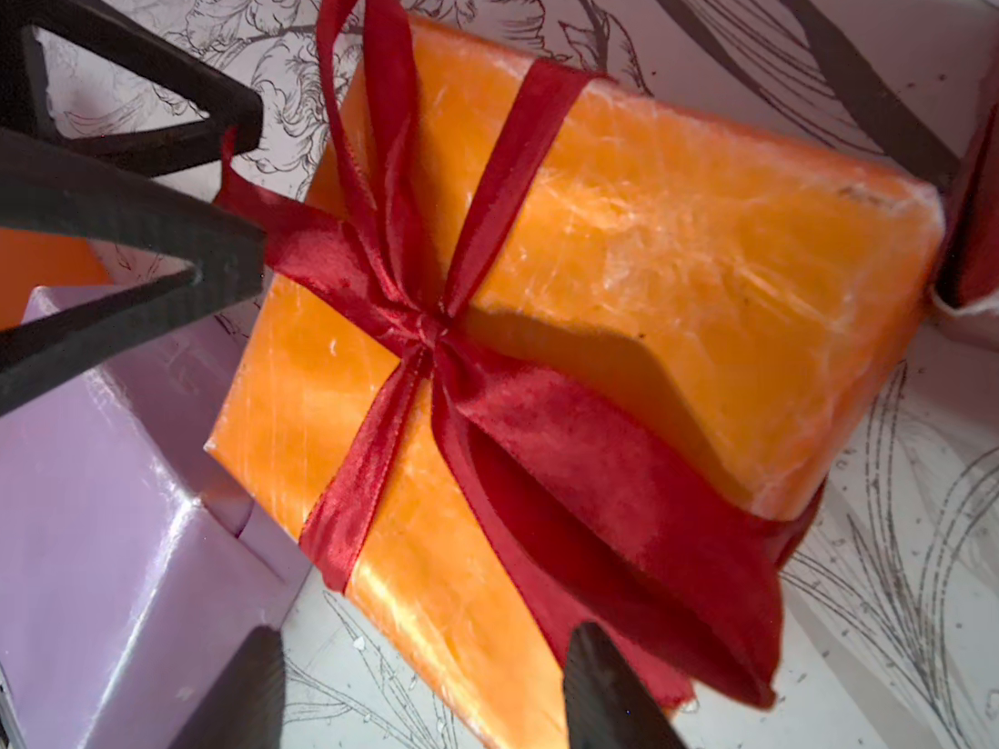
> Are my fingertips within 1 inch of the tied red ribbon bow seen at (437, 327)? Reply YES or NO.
NO
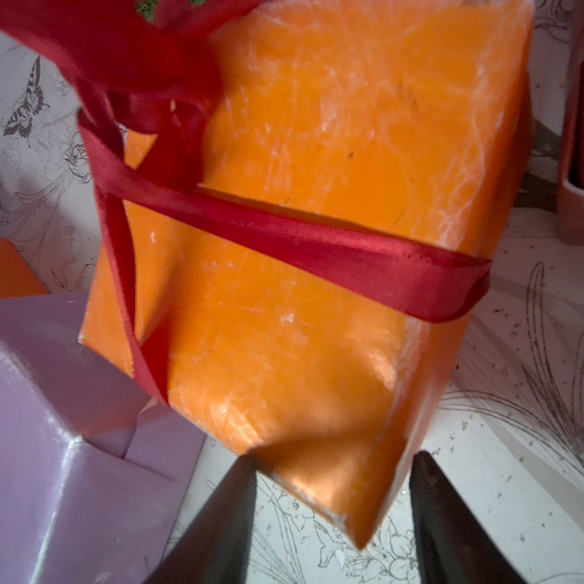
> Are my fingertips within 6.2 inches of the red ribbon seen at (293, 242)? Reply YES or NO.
YES
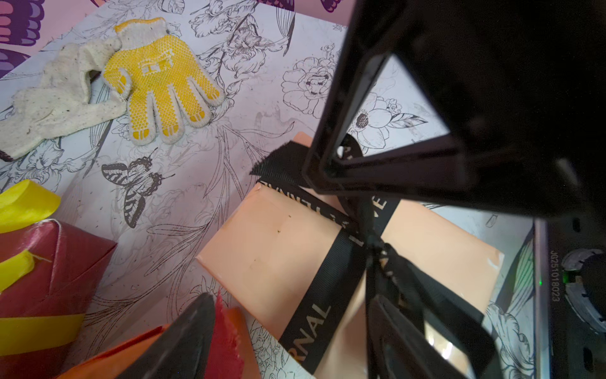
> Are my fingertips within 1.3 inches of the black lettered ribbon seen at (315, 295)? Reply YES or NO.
NO
